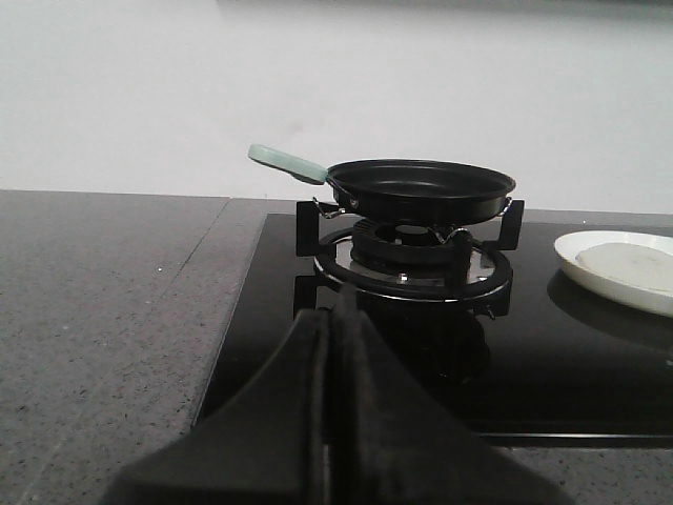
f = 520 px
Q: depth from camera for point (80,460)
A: It's 23.6 cm away.
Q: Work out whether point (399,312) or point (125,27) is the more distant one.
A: Probably point (125,27).
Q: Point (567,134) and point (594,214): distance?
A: It comes to 11.9 cm.
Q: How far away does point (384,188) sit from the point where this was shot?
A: Estimated at 50.9 cm.
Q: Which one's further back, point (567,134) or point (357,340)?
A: Point (567,134).
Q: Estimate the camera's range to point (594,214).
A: I'd estimate 73.3 cm.
